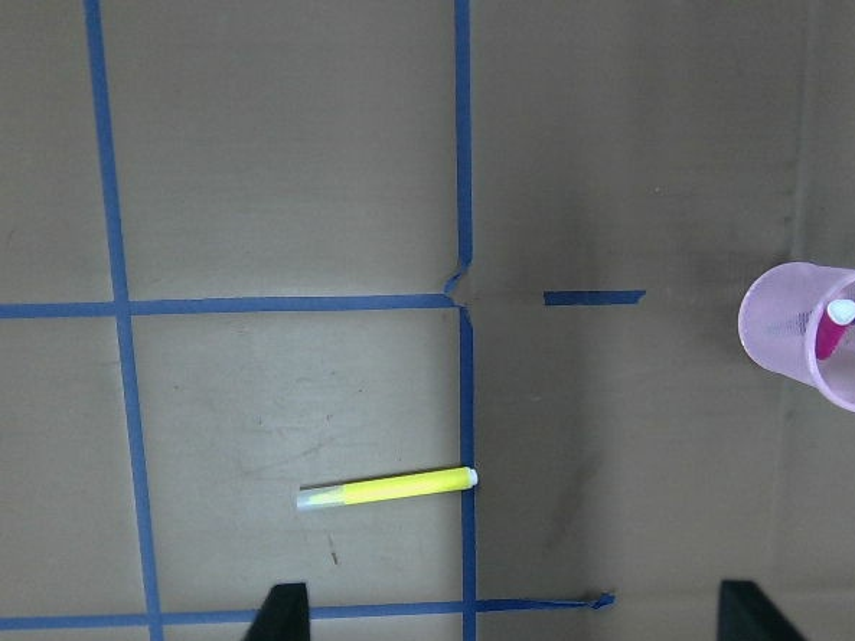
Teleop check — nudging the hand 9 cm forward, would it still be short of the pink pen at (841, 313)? yes
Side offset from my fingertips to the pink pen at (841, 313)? 19.6 cm to the right, roughly.
